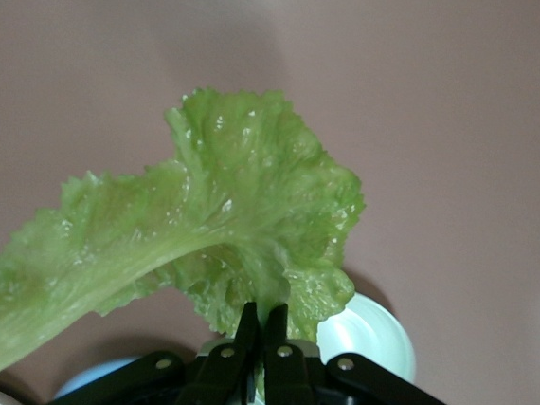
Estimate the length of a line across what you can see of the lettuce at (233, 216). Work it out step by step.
Real size: about 12.4 cm
Edges: (7, 243), (362, 202)
Size in the image = sqrt((362 - 7)^2 + (243 - 202)^2) = 357 px
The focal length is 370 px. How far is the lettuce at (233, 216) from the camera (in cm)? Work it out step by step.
Depth = focal length * real size / size in the image = 370 * 12.4 / 357 = 12.9 cm
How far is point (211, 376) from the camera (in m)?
0.103
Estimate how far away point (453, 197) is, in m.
0.358
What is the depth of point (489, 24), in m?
0.316
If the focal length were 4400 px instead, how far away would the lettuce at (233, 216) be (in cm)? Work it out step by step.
Depth = focal length * real size / size in the image = 4400 * 12.4 / 357 = 152.8 cm
